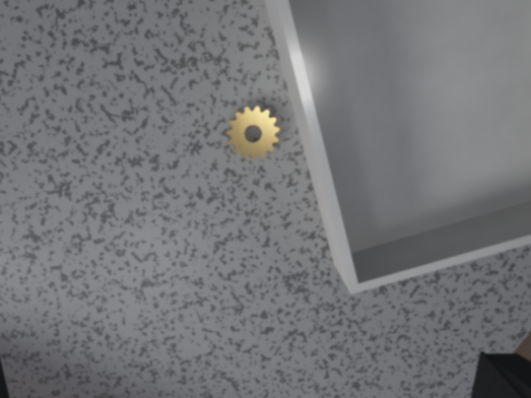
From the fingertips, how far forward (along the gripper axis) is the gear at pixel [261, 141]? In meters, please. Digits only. 0.281
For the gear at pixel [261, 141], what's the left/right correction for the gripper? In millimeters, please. 22 right
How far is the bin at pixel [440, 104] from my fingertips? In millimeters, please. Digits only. 337
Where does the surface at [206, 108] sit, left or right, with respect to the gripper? left
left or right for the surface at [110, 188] left
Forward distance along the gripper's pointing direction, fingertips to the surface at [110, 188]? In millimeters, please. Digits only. 288
